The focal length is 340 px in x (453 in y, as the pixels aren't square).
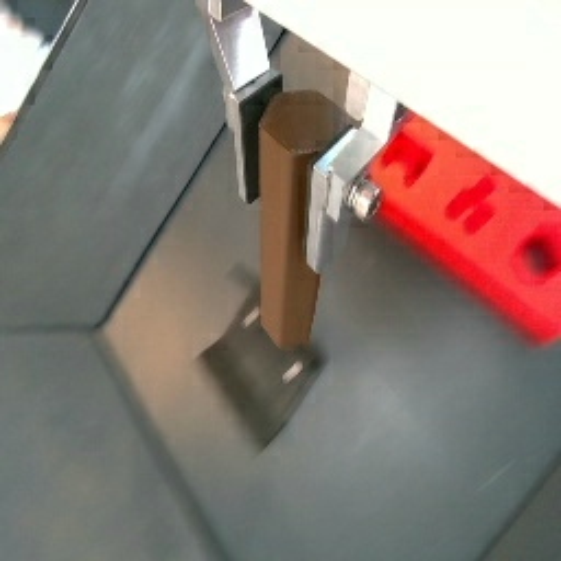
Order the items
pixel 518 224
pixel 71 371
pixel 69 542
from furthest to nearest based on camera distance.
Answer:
pixel 71 371 → pixel 69 542 → pixel 518 224

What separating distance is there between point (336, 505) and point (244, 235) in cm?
27.7

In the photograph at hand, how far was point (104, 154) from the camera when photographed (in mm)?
476

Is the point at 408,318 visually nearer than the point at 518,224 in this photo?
No

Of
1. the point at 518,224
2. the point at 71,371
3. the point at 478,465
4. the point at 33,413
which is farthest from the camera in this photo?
the point at 71,371

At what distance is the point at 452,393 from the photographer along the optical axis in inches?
14.20

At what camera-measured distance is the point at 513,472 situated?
1.093ft

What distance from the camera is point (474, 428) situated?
0.349 metres

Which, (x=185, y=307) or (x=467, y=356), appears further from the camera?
(x=185, y=307)

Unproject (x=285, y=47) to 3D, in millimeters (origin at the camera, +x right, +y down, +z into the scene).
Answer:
(17, -253, 491)

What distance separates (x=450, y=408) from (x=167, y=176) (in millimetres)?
430

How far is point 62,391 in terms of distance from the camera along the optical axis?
0.477 metres

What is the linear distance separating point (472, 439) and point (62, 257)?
557mm

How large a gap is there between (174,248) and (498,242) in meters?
0.408

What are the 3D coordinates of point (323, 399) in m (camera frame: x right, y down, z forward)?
(0.058, 0.107, 0.406)

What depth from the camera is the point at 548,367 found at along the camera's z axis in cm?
33.5

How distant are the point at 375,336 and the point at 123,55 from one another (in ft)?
1.392

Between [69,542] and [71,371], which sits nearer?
[69,542]

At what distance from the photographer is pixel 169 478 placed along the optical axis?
0.448 meters

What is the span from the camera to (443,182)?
0.345 m

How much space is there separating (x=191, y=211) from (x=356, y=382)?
296 mm

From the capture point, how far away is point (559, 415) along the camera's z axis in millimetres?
327

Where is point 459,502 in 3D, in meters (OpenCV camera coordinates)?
(0.188, 0.170, 0.345)
